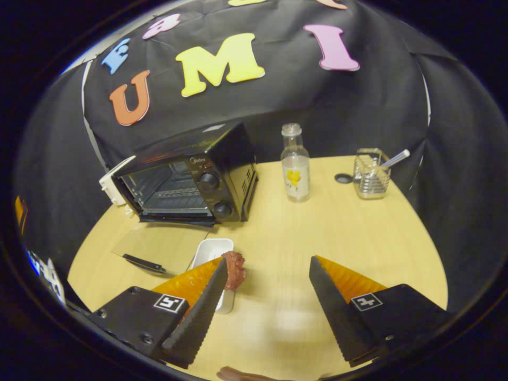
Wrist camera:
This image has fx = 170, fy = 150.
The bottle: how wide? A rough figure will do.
6 cm.
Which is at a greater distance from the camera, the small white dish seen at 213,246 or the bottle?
The bottle.
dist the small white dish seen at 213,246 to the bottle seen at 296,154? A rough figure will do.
26 cm.
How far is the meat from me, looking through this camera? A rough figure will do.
19 cm.
